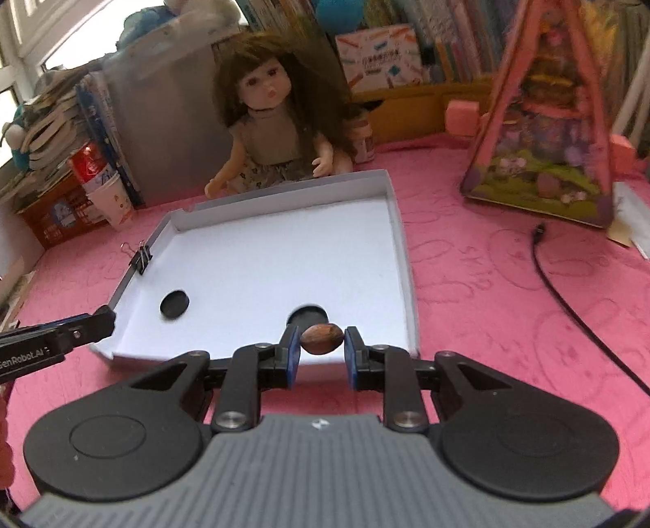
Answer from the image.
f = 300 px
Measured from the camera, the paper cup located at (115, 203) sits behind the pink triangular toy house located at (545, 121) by 242 millimetres.
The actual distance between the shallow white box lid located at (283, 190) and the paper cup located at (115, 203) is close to 349 millimetres.
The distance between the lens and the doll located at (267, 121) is 363 millimetres.
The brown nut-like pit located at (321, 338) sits 140 millimetres from the camera.
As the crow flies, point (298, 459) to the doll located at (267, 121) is 393 millimetres.
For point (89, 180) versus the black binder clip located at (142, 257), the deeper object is point (89, 180).
